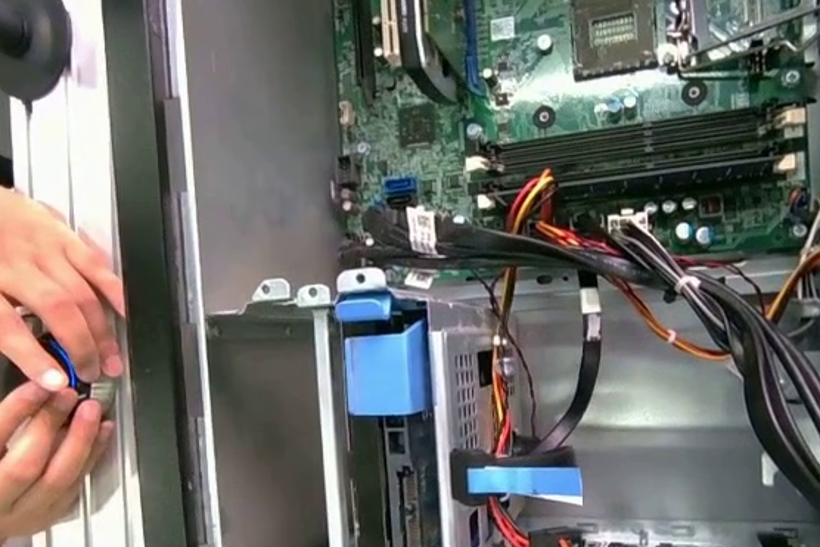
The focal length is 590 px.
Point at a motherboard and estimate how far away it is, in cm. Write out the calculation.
Location: (469, 96)
Edge pixels: (341, 127), (805, 127)
Size in the image = 805 − 341 = 464 px
True size ≈ 24.1 cm
Distance = focal length × true size / size in the image = 590 × 24.1 / 464 = 30.6 cm
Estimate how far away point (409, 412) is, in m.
0.188
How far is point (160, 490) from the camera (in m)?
0.197
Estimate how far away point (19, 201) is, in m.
0.410
